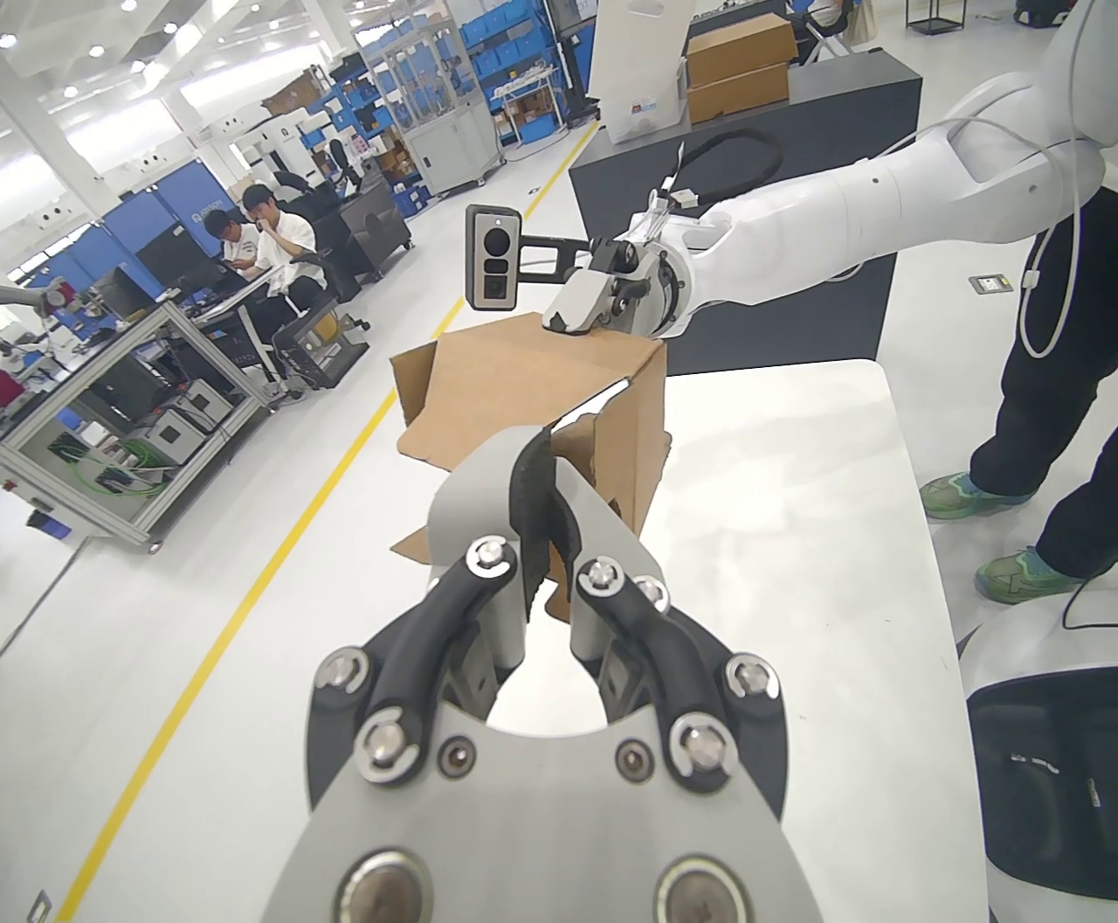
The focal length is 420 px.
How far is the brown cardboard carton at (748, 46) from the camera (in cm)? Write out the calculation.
True size ~ 21.1 cm
Edges: (688, 61), (793, 35)
Size in pixels = sqrt((793 - 688)**2 + (61 - 35)**2) = 108 px
Distance from the camera = focal length * true size / size in pixels = 420 * 21.1 / 108 = 82.1 cm
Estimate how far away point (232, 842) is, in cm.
114.1
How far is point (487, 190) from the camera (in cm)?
495.7
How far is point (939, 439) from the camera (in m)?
1.186
